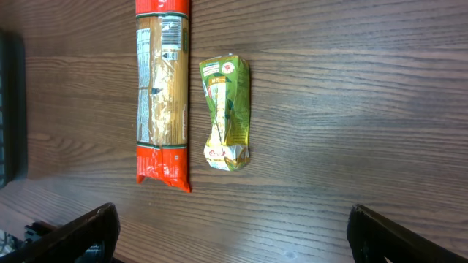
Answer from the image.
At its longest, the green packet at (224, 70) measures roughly 13.7 centimeters.
